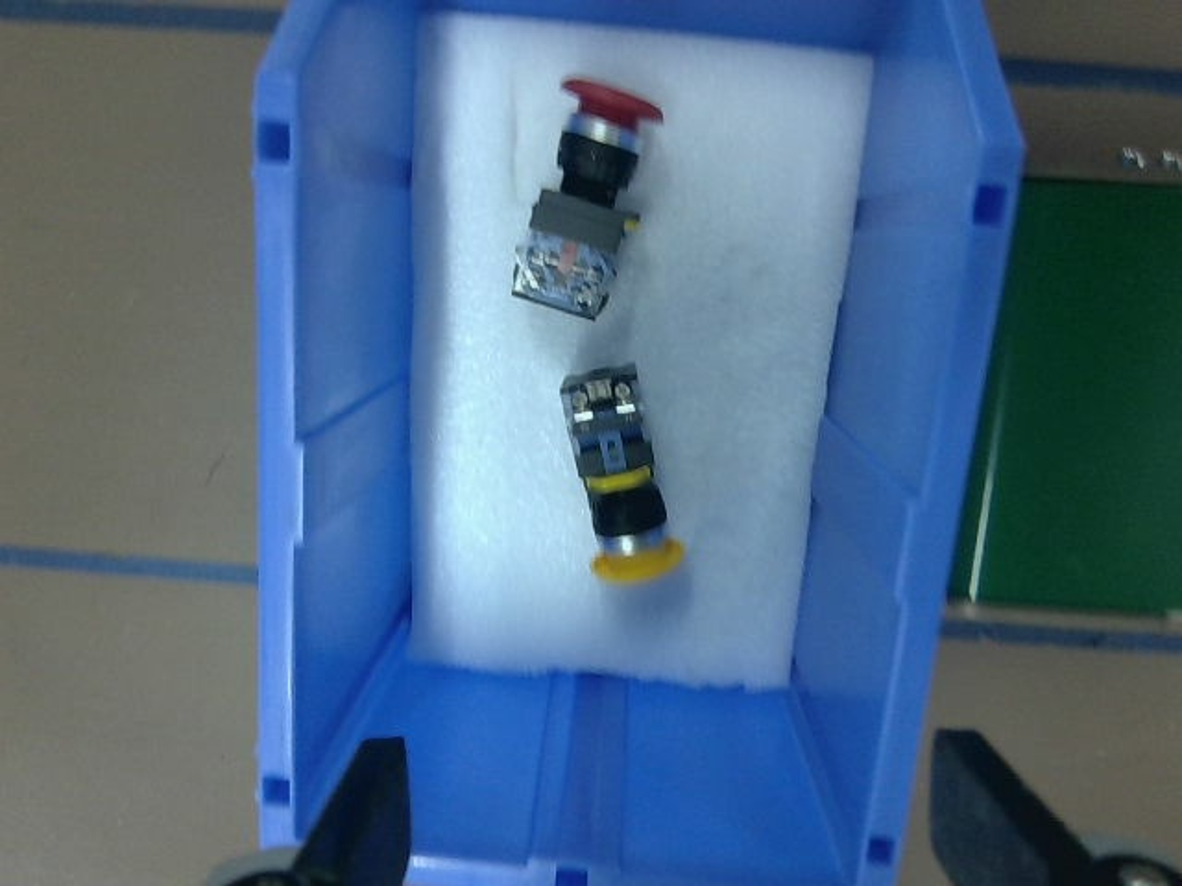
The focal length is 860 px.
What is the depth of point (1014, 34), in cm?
33.7
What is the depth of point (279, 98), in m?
0.224
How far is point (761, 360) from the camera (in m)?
0.339
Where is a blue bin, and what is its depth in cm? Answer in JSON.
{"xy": [560, 779], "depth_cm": 30.7}
